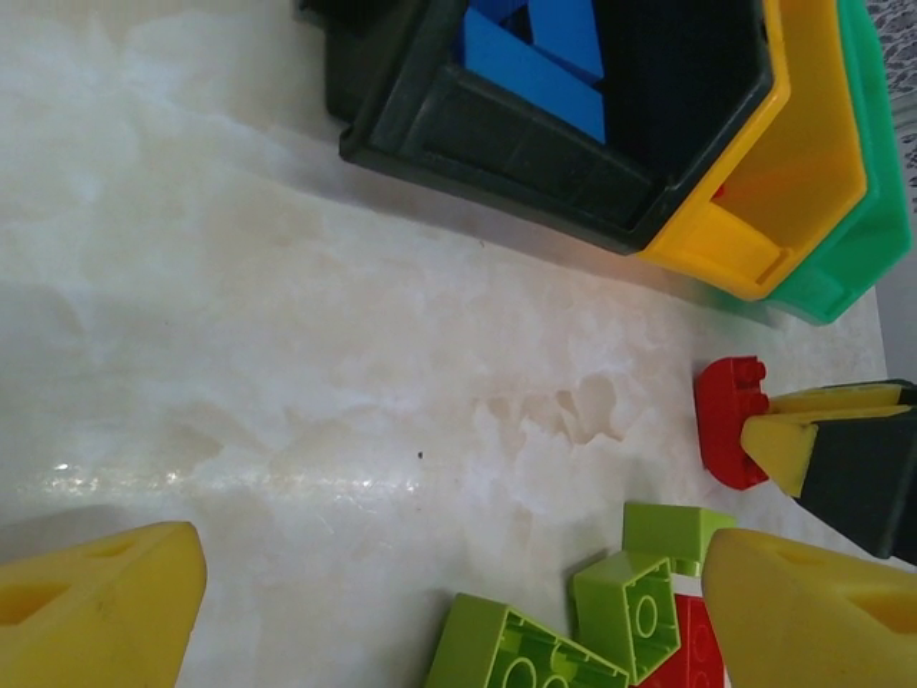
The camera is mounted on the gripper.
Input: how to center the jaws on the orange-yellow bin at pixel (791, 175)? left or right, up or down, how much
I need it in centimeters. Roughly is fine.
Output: Approximately 16 cm right and 3 cm up.
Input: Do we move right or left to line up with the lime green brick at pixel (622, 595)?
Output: My answer: right.
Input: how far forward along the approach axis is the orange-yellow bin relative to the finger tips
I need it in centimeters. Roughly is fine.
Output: 21 cm or so.
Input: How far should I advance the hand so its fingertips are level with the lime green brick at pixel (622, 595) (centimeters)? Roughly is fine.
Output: I'd say 6 cm.
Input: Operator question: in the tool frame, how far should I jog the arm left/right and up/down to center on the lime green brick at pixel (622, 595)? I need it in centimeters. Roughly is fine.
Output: You'd move 5 cm right and 7 cm down.
